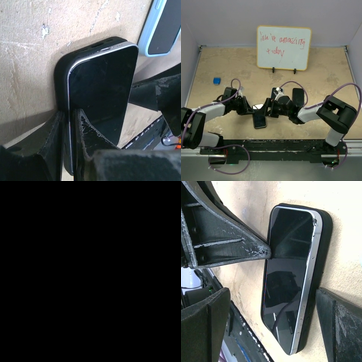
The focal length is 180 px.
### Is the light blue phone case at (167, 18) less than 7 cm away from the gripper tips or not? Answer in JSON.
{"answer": false}

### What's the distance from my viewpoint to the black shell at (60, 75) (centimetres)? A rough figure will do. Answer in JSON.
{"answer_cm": 13}

